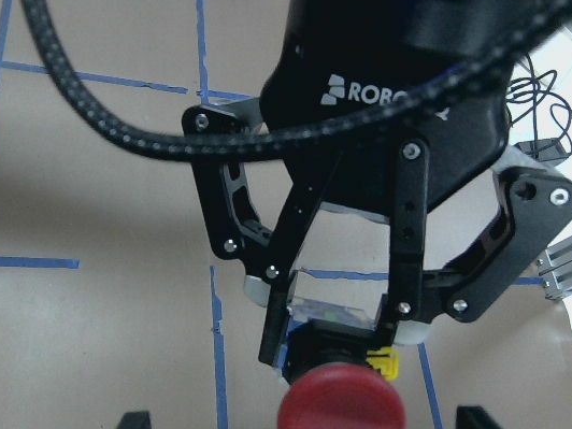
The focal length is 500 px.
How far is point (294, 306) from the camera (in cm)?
20.5
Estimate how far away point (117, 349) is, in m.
0.473
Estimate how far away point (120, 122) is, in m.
0.118
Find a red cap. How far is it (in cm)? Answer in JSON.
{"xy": [340, 418], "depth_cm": 15.1}
